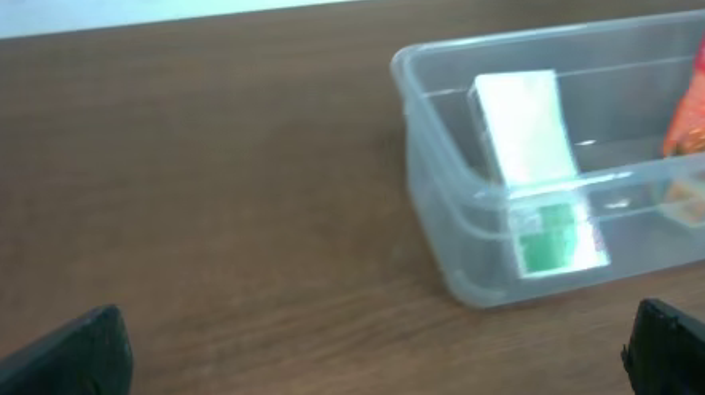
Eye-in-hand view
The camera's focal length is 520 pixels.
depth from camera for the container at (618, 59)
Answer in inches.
13.8 inches
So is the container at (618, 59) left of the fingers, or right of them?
Right
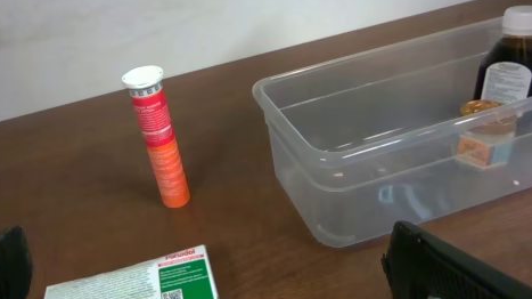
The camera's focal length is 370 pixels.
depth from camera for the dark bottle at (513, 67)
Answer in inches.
13.7 inches
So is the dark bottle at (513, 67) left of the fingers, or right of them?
Right
